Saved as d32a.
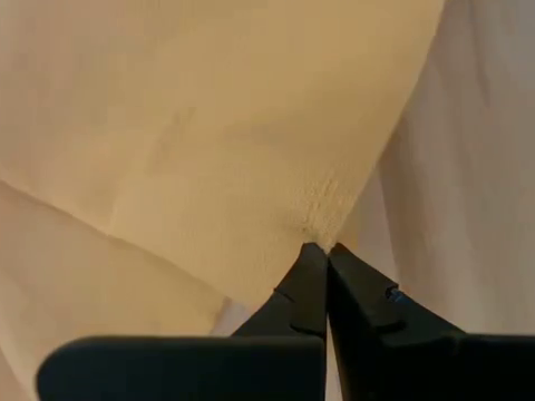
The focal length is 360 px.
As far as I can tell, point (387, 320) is 2.4 inches from the camera.
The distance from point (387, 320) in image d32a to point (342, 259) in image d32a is 1.2 inches.
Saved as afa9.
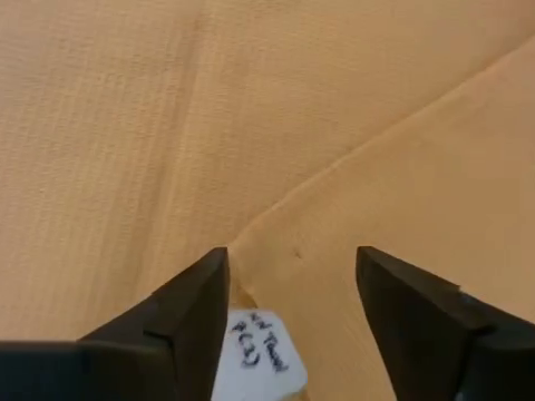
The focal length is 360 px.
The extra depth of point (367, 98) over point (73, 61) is 1.0 inches.
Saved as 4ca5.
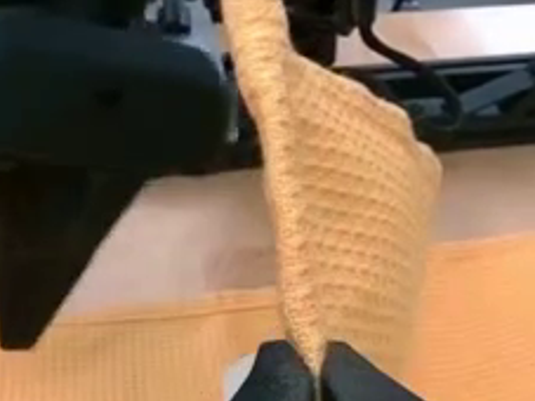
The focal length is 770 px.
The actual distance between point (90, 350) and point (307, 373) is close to 10.7 inches.
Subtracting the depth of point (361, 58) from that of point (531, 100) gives -2.7 inches.
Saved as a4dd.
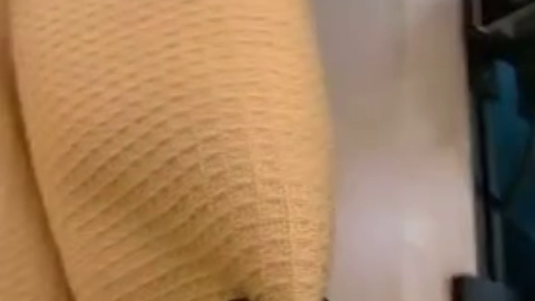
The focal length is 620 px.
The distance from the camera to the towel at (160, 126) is 4.7 inches.
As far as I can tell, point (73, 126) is 5.1 inches from the camera.
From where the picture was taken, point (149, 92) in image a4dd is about 4.8 inches away.
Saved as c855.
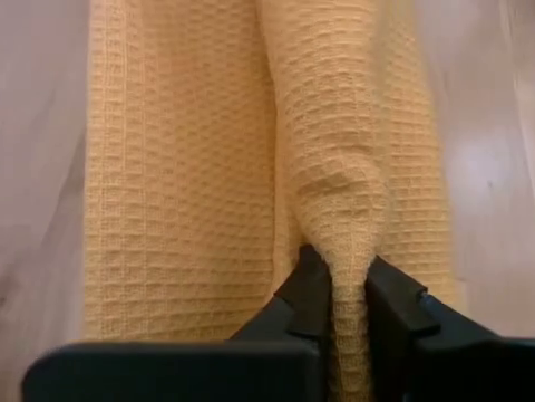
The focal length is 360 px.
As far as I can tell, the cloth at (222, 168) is 4.5 inches from the camera.
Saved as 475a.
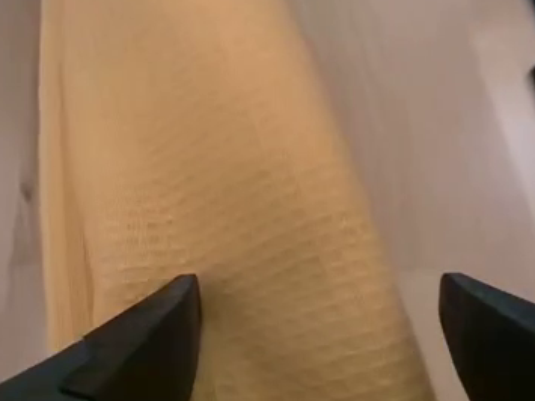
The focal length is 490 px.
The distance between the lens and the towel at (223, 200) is 5.0 inches.
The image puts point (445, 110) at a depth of 9.1 inches.
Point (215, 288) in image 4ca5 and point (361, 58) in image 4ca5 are 8.9 inches apart.
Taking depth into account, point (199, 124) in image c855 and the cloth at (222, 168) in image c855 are 0.6 inches apart.
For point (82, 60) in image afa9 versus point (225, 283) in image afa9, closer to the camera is point (225, 283) in image afa9.
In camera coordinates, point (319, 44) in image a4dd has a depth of 10.7 inches.
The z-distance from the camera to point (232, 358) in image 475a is 4.7 inches.
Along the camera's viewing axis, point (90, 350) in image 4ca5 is 13.7 inches out.
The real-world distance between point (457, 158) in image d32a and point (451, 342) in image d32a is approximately 8.3 inches.
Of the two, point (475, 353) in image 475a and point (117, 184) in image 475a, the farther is point (117, 184) in image 475a.
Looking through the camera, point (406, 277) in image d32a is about 8.6 inches away.
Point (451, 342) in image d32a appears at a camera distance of 1.4 inches.
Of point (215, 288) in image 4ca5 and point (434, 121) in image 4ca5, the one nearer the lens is point (215, 288) in image 4ca5.
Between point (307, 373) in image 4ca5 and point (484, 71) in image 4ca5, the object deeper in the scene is point (484, 71) in image 4ca5.
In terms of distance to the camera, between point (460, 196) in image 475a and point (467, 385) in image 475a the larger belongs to point (460, 196) in image 475a.
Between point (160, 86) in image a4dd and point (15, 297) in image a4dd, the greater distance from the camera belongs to point (15, 297) in image a4dd.
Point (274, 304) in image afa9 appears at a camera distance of 5.7 inches.
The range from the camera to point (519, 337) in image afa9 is 2.2 inches.
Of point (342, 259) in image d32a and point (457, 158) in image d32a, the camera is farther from point (457, 158) in image d32a.
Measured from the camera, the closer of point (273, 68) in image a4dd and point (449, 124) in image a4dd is point (273, 68) in image a4dd.
